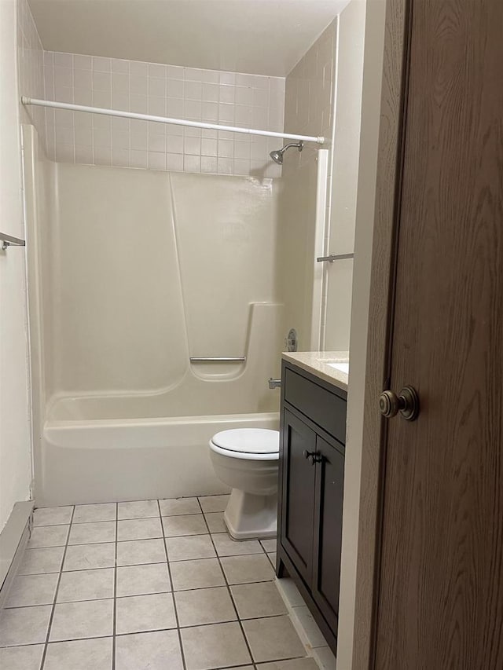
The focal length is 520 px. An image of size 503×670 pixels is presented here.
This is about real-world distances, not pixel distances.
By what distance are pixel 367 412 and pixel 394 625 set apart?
1.26ft

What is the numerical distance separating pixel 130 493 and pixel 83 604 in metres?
0.82

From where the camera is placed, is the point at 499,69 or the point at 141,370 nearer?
the point at 499,69

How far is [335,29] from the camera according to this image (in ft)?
8.27

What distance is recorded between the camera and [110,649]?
158 centimetres

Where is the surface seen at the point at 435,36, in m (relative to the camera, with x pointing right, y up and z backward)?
(0.29, 0.47, -0.82)

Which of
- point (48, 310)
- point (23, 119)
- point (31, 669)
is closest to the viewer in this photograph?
point (31, 669)

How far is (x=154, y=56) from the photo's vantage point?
302cm

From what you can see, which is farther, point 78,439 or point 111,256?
point 111,256

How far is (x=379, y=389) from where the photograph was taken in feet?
3.29

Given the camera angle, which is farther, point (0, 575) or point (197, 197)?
point (197, 197)

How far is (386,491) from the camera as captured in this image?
971 millimetres

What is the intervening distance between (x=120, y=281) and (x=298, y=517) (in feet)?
6.27

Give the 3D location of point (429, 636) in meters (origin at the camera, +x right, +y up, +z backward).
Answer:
(0.28, -0.48, -0.82)

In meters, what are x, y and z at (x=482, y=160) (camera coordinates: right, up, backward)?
(0.31, 0.24, -0.71)

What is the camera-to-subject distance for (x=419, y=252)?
0.86 m

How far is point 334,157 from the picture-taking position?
102 inches

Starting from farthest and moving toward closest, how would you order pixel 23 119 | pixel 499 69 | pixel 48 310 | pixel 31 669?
pixel 48 310 → pixel 23 119 → pixel 31 669 → pixel 499 69

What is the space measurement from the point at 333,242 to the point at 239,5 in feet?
3.88

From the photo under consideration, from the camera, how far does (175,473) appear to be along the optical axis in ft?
8.70

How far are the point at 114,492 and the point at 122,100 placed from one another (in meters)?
2.24

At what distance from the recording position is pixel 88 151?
122 inches

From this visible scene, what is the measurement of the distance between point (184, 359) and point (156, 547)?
133cm
